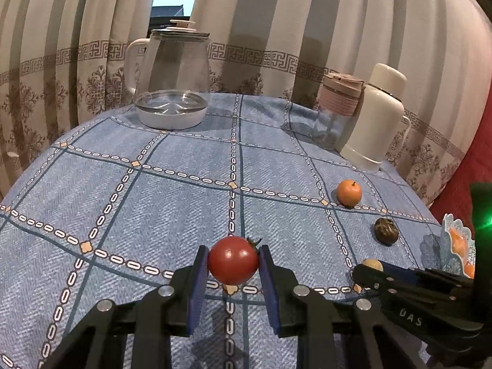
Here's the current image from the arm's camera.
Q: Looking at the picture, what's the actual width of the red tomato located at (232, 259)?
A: It measures about 2.8 centimetres.
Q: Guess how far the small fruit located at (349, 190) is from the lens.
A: It's 25.9 centimetres away.
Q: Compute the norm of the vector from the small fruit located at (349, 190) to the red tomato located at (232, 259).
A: ~22.5 centimetres
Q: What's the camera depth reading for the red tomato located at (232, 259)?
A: Its depth is about 11.1 centimetres.
